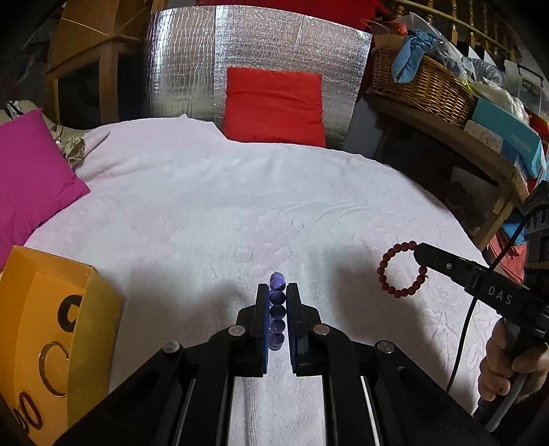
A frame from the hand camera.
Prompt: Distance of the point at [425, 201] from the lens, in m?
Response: 0.476 metres

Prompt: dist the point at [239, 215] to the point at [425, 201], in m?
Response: 0.512 metres

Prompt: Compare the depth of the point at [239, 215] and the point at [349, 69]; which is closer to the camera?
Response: the point at [239, 215]

